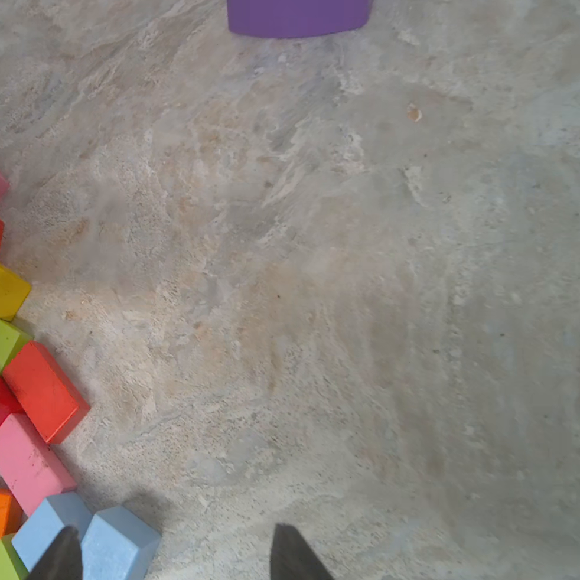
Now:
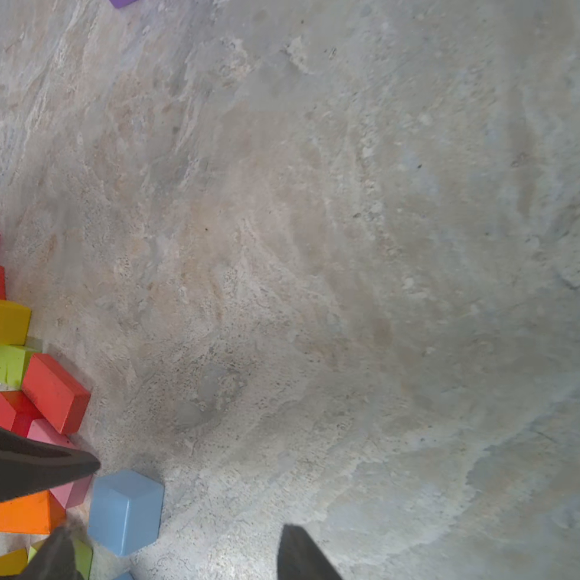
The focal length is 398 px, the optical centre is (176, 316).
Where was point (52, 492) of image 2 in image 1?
[17, 501]
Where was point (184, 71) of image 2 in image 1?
[292, 133]
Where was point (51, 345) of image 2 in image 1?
[49, 336]
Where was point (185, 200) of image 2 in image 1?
[261, 257]
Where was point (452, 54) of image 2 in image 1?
[550, 255]
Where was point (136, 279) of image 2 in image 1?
[181, 310]
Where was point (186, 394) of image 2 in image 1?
[213, 450]
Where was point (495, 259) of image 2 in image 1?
[547, 440]
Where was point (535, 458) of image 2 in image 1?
out of view
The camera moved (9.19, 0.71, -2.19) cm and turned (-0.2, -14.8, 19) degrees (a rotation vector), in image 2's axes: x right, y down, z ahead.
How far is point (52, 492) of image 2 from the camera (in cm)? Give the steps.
Match in image 1: (17, 501)
Lens distortion: small, but non-square pixels can throw off triangulation
Estimated depth: about 27.3 cm
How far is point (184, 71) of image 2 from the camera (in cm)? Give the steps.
Match in image 1: (292, 133)
Lens distortion: small, but non-square pixels can throw off triangulation
Estimated depth: about 25.5 cm
